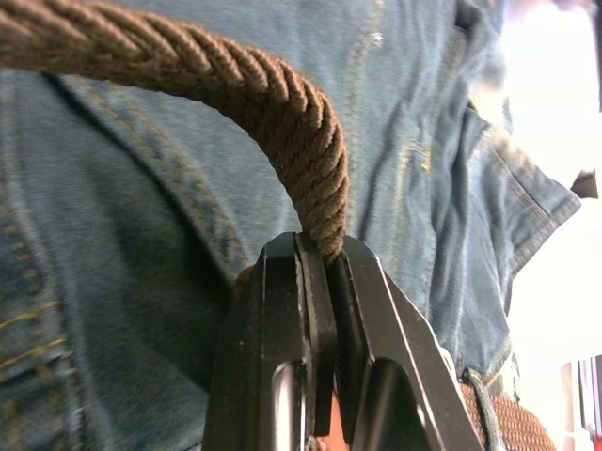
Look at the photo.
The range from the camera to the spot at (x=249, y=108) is 6.8cm.
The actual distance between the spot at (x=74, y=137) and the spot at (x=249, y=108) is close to 5.4cm.
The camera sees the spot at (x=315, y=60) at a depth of 17.3cm.
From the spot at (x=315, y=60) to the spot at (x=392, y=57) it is 7.3cm.
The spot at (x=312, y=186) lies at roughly 7.6cm from the camera.
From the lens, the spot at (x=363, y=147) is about 20.0cm away.
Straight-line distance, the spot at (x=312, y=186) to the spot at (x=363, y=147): 13.3cm.
